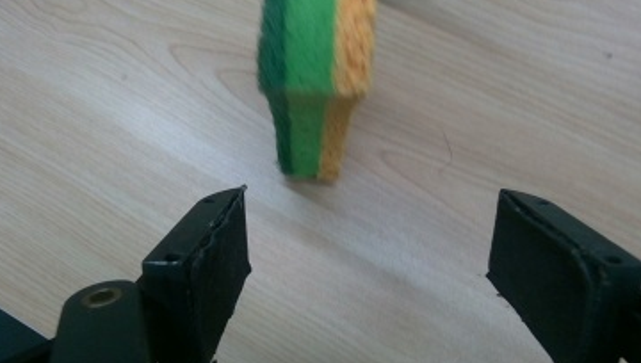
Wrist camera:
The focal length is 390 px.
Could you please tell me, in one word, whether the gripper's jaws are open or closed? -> Open
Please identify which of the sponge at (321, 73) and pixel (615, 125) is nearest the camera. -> the sponge at (321, 73)
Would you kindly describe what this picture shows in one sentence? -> Two black gripper jaws are spread apart above a light wood-grain surface, with a dark green, bright green and yellow-orange object between and beyond them.
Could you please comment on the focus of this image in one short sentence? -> The image is somewhat soft and slightly blurry.
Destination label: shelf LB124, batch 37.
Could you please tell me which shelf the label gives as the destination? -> Shelf LB124
